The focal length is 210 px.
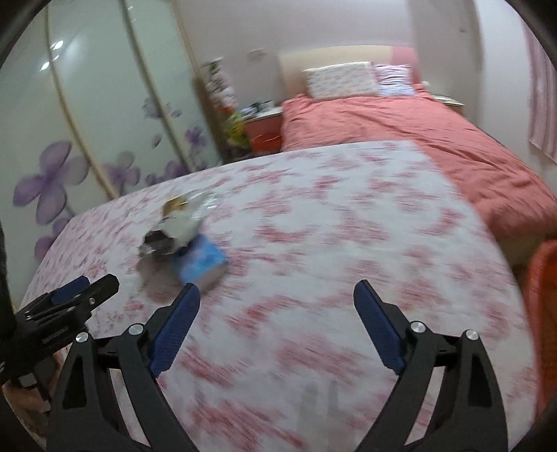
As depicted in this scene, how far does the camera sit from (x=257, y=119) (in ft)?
5.914

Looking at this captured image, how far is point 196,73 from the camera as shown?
1712 millimetres

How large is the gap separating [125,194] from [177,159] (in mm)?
635

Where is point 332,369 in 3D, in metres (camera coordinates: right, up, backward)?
(0.039, -0.104, -0.127)

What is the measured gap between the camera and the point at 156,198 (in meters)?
0.401

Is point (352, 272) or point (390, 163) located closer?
point (352, 272)

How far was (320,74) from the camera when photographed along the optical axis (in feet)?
5.165

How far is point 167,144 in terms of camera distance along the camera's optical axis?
4.613 ft

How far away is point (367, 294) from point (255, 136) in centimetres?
205.4

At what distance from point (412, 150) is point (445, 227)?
0.643 feet

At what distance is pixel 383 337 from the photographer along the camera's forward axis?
0.236 ft

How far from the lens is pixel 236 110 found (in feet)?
6.460

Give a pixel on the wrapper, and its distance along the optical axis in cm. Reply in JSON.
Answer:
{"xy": [178, 223], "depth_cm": 19.4}

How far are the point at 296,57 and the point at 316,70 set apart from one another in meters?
0.265

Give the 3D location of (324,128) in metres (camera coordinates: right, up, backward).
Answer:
(0.266, 0.567, -1.132)

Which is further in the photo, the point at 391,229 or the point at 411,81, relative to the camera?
the point at 411,81

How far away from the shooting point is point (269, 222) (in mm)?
259

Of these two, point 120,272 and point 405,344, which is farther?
point 120,272
